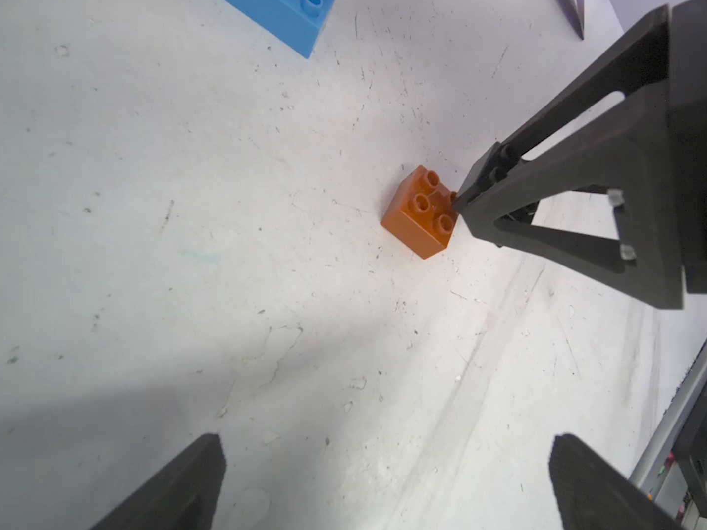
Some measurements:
between the point at (289, 429) and the point at (432, 262) which is further from camera
Answer: point at (432, 262)
between the point at (353, 303) and the point at (51, 387) which is further from camera
Answer: point at (353, 303)
between the point at (491, 454) and the point at (338, 528) which is further from camera
Answer: point at (491, 454)
